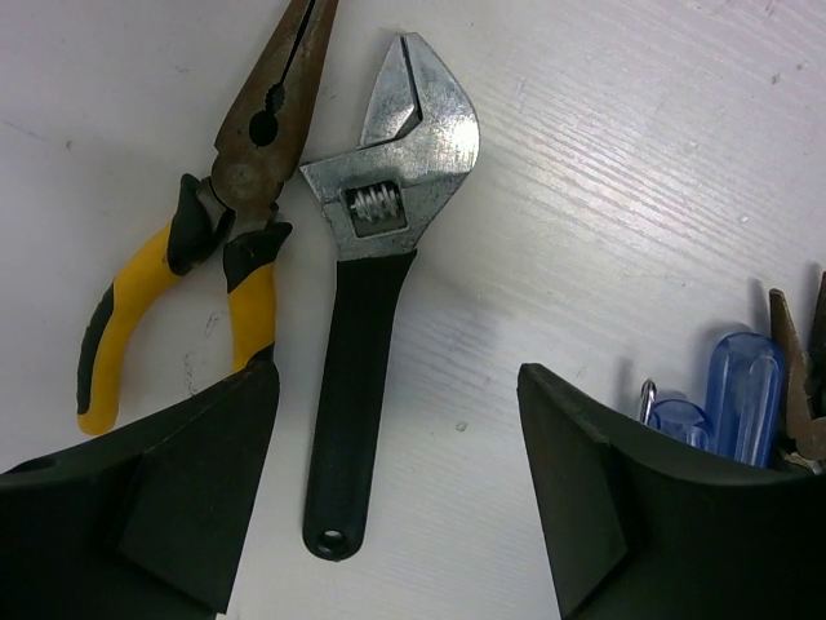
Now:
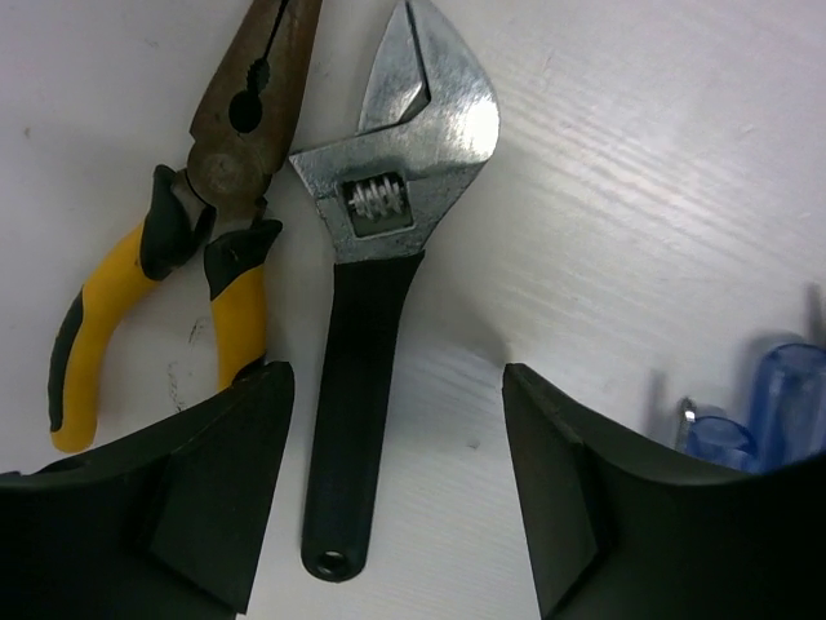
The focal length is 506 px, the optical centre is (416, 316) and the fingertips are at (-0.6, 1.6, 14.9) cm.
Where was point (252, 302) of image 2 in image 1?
[264, 295]
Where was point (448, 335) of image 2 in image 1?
[440, 326]
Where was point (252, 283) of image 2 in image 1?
[265, 278]
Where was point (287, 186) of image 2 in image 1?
[297, 192]
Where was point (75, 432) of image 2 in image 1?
[99, 415]
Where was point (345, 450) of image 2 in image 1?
[345, 430]
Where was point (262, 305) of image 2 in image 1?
[272, 298]
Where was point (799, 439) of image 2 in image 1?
[746, 416]
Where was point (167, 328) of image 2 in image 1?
[188, 319]
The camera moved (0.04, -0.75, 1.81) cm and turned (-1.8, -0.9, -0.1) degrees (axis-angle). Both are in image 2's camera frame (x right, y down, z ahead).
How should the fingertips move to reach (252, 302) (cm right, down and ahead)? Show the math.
Match in image 1: (264, 295)
Lens distortion: small
With the camera's turn undone = (264, 295) rotated by (1.8, 0.9, 0.1) degrees = (272, 279)
Shift in y = 279 - 302 = -23 px
Pixels from centre = 279 - 316 = -37 px
Depth = (focal length · move down - pixels from centre · move ahead) / shift = (506 · (-0.75) - (-37) · 1.81) / (-23) = (-379.5 - (-66.97)) / (-23) = -312.53 / (-23) = 13.6 cm
Right of the camera = (x - centre x) · depth / focal length = (252 - 416) · 13.6 / 506 = -4.4 cm
Down from the camera = (y - centre y) · depth / focal length = (302 - 316) · 13.6 / 506 = -0.4 cm
From the fingertips = (right, down, depth) - fingertips = (-4.4, -0.4, 13.6) - (-0.6, 1.6, 14.9) = (-3.8, -2.0, -1.3) cm
Would closing now pinch that exact spot? no
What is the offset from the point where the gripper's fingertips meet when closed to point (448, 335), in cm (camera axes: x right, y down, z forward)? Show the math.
Match in image 1: (440, 326)
Lens distortion: small
With the camera's turn undone = (440, 326) rotated by (1.8, 0.9, 0.1) degrees = (448, 310)
Shift in y = 310 - 335 = -25 px
Pixels from centre = 310 - 316 = -6 px
Depth = (focal length · move down - pixels from centre · move ahead) / shift = (506 · (-0.75) - (-6) · 1.81) / (-25) = (-379.5 - (-10.86)) / (-25) = -368.64 / (-25) = 14.7 cm
Right of the camera = (x - centre x) · depth / focal length = (448 - 416) · 14.7 / 506 = 0.9 cm
Down from the camera = (y - centre y) · depth / focal length = (335 - 316) · 14.7 / 506 = 0.6 cm
From the fingertips = (right, down, depth) - fingertips = (0.9, 0.6, 14.7) - (-0.6, 1.6, 14.9) = (1.5, -1.0, -0.2) cm
Would closing now pinch that exact spot? maybe
